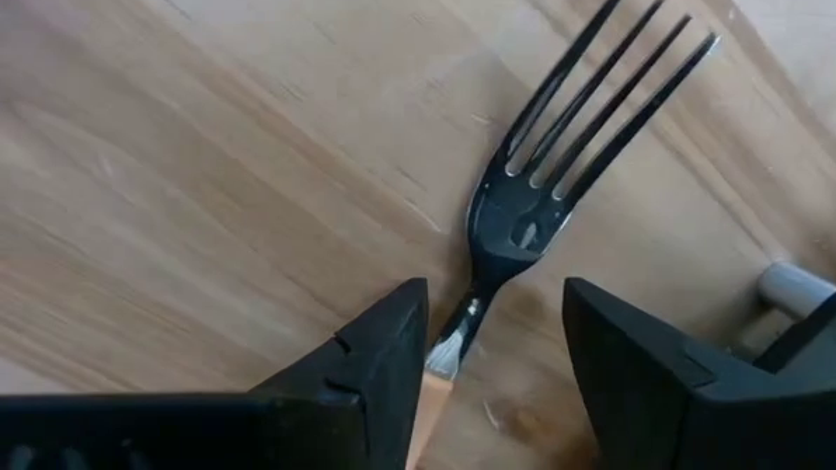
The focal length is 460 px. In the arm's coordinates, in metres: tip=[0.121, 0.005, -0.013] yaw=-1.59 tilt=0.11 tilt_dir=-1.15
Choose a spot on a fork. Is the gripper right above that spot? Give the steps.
Fork: at (554, 190)
Where the gripper would land: (498, 297)
Offset right in the picture: about 0.011 m
Offset up in the picture: about 0.026 m
Picture right, in the arm's axes = (cos(yaw), sin(yaw)) = (cos(-1.59), sin(-1.59)) = (-0.019, -1.000)
Picture up, in the arm's axes = (-sin(yaw), cos(yaw)) = (1.000, -0.019)
Move = offset right * picture right + offset up * picture up = 0.011 * (-0.019, -1.000) + 0.026 * (1.000, -0.019) = (0.026, -0.011) m
Target = tip + move = (0.121, 0.005) + (0.026, -0.011) = (0.147, -0.006) m
Length of the move = sqrt(0.026^2 + (-0.011)^2) = 0.028 m
Lined up (within 0.02 m)? 0.028 >= 0.02, so no
